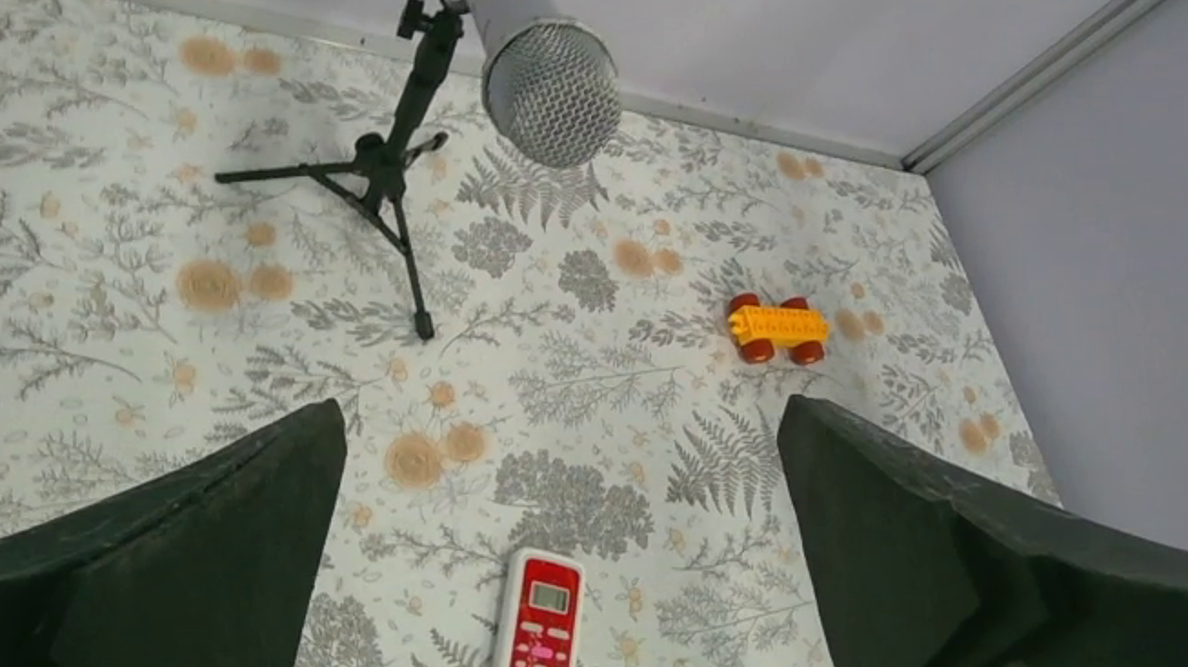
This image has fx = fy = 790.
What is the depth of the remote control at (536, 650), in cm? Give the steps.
Real size ≈ 5.3 cm
Opposite edges: (497, 645), (576, 656)
Size in pixels = √((576 - 497)² + (656 - 645)²) = 80 px
Depth = focal length · real size / size in pixels = 790 · 5.3 / 80 = 52.3 cm
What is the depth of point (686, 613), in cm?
58.0
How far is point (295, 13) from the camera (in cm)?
65.8
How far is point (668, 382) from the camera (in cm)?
67.2
